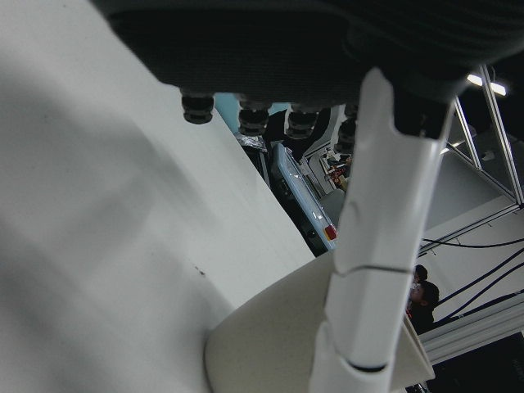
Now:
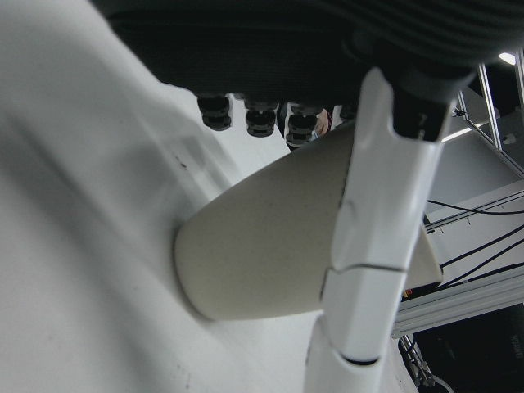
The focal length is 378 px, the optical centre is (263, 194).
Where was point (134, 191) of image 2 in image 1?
[169, 318]
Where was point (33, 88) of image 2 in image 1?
[86, 254]
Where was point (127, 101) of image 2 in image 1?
[152, 230]
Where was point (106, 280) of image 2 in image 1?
out of view
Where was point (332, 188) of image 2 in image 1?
hidden
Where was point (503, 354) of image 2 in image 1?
[510, 378]
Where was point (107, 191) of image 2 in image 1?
[150, 327]
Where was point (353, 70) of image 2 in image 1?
on the gripper
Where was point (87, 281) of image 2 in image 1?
out of view
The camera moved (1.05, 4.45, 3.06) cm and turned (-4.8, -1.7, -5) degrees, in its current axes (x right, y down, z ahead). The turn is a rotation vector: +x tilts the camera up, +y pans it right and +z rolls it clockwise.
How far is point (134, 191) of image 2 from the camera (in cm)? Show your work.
Same point in image 1: (169, 318)
Lens distortion: small
Without the rotation = (169, 318) rotated by (4.8, 1.7, 5) degrees = (174, 275)
Disparity in y = 275 - 191 = 84 px
Pixels from centre = 275 - 194 = 81 px
Depth = (focal length · move down - pixels from centre · move ahead) / disparity = (378 · 4.45 - 81 · 3.06) / 84 = (1682.1 - 247.86) / 84 = 1434.24 / 84 = 17.1 cm
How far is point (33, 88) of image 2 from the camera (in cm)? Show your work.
Same point in image 1: (86, 254)
Lens distortion: small
Without the rotation = (86, 254) rotated by (4.8, 1.7, 5) degrees = (98, 207)
Disparity in y = 207 - 88 = 119 px
Pixels from centre = 207 - 194 = 13 px
Depth = (focal length · move down - pixels from centre · move ahead) / disparity = (378 · 4.45 - 13 · 3.06) / 119 = (1682.1 - 39.78) / 119 = 1642.32 / 119 = 13.8 cm
